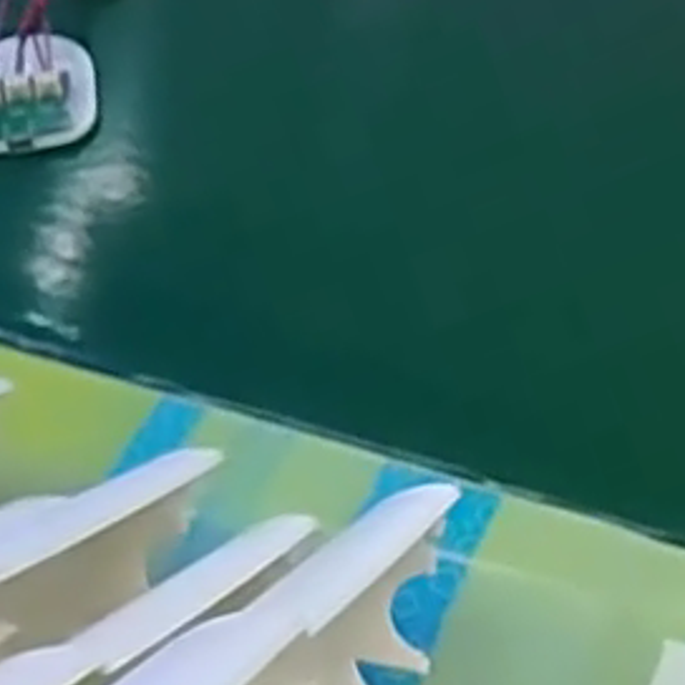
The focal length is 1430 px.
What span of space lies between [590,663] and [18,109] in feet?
0.938

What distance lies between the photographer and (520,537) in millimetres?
363

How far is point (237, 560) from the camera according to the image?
0.927ft

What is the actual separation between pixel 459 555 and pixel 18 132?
9.28 inches

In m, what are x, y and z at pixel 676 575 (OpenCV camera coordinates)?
(0.084, 0.058, 0.353)

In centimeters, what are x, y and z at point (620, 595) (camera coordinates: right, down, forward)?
(6.9, 6.2, 34.7)

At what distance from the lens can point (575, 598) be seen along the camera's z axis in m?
0.346

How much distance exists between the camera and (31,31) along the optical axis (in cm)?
52.6

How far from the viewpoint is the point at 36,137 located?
0.499m

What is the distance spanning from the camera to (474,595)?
34.7 cm

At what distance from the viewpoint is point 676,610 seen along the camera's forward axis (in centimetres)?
34.4

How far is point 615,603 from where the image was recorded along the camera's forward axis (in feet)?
1.133

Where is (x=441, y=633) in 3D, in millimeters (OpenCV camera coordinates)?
(24, 70, 337)

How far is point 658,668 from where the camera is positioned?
33.1 centimetres
